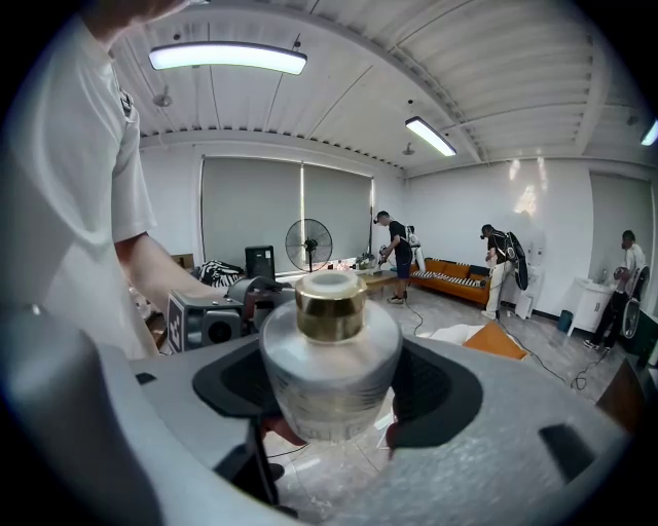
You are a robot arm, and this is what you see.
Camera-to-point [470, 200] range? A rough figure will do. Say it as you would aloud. two hundred forty-seven centimetres
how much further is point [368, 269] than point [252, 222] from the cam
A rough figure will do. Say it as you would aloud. forty-two centimetres
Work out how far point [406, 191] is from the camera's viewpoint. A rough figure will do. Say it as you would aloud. three hundred eighty-seven centimetres
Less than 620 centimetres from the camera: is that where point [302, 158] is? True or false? true
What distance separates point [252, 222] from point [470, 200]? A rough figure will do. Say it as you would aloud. four hundred thirty-six centimetres
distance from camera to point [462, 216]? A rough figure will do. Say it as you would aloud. two hundred sixty-nine centimetres
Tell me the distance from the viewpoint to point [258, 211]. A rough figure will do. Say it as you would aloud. two hundred fifty-eight centimetres
